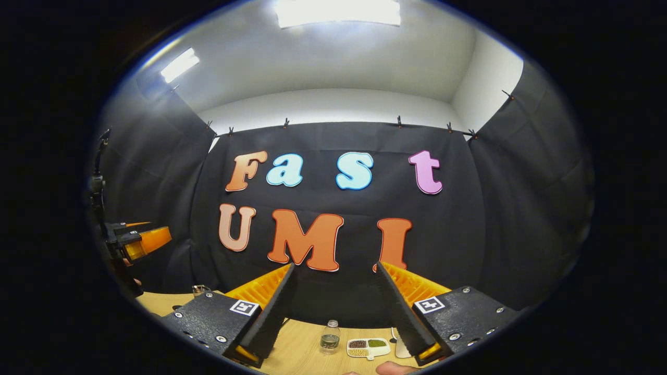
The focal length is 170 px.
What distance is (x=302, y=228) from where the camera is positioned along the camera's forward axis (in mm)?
820

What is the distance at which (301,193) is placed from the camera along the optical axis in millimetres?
889

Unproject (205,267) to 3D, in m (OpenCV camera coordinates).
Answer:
(-0.858, 0.498, 0.857)

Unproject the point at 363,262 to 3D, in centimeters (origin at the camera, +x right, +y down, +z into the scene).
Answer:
(15.8, 30.8, 74.5)

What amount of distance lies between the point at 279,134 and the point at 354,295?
1.201m

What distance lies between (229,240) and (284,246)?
36.1 centimetres

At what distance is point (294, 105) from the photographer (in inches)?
76.60

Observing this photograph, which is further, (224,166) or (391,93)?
(391,93)

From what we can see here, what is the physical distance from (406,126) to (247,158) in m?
1.094

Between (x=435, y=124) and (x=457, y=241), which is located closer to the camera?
(x=457, y=241)

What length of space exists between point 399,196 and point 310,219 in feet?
1.524

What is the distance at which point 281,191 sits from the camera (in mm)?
903

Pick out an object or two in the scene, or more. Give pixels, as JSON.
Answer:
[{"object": "small bottle", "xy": [330, 338]}, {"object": "divided dish", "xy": [368, 347]}]

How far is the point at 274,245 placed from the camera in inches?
31.37

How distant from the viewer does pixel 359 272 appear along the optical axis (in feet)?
2.407

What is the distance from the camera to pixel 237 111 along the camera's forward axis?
1.950 metres

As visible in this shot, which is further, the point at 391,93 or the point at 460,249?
the point at 391,93

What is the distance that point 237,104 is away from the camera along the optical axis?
6.552 feet
